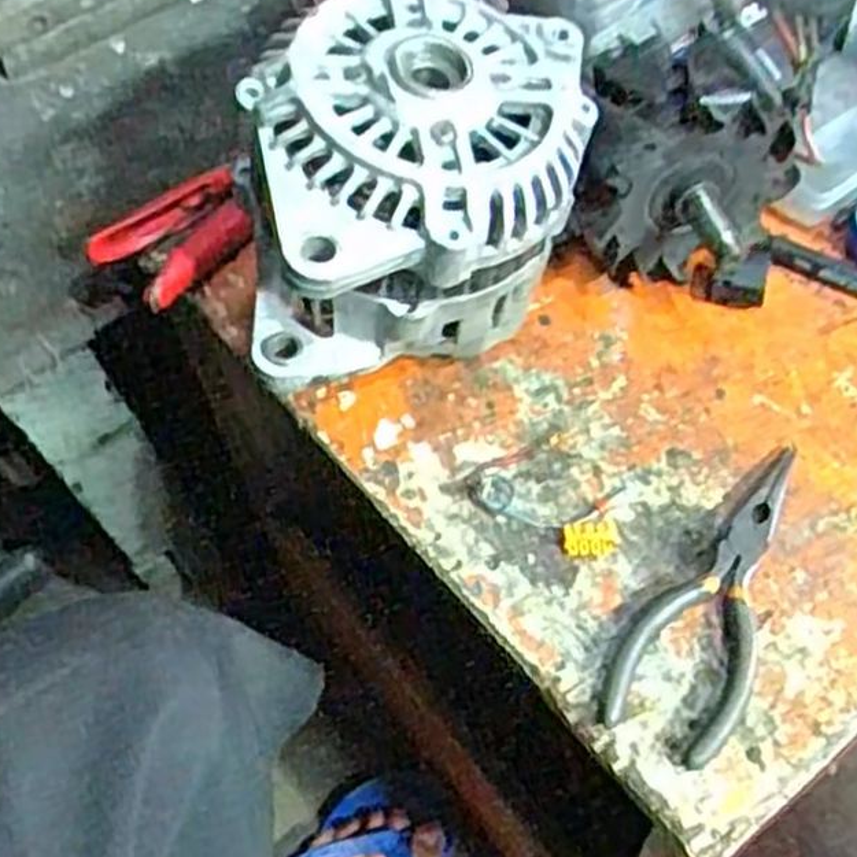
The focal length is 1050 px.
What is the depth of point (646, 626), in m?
0.429
